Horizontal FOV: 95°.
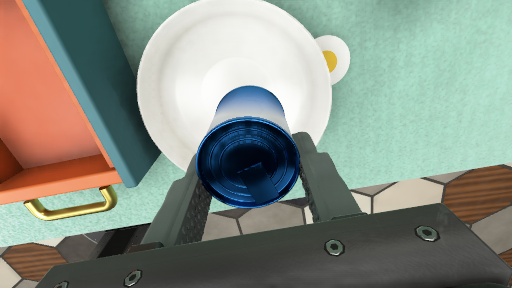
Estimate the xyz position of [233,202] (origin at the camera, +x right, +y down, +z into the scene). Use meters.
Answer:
(-0.013, 0.033, 0.133)

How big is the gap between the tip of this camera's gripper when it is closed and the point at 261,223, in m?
1.312

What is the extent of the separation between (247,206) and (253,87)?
0.273ft

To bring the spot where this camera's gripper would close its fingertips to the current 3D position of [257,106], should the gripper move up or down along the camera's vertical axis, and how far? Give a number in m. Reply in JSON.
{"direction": "up", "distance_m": 0.028}

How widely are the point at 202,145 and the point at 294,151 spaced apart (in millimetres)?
46

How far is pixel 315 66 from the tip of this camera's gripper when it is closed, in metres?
0.117

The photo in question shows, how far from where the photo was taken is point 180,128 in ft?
0.868

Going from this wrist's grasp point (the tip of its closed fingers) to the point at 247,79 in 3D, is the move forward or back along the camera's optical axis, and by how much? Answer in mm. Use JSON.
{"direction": "forward", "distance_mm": 101}

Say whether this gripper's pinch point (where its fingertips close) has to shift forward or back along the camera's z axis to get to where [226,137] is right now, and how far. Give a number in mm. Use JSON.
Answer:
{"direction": "back", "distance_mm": 35}

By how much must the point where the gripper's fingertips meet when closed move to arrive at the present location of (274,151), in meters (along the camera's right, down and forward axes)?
(0.011, -0.003, -0.032)

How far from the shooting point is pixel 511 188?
1279 mm

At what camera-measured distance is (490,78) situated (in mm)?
261

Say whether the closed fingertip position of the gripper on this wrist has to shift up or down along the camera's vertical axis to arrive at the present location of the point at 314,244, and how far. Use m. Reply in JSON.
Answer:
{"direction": "down", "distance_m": 0.017}

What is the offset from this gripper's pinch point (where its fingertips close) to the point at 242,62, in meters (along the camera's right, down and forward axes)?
(-0.012, -0.091, 0.093)

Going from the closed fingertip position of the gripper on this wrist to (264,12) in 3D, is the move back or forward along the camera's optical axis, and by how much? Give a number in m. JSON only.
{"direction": "forward", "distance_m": 0.044}

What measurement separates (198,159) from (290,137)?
0.153ft

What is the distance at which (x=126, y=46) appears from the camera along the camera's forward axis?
24.5 centimetres

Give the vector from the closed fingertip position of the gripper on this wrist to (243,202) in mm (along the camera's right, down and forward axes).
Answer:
(-5, 26, -18)

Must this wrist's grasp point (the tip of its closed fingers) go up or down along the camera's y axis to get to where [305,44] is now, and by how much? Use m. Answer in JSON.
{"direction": "up", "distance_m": 0.094}

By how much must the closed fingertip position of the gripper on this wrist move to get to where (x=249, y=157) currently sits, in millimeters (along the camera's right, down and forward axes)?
(-1, 0, -30)
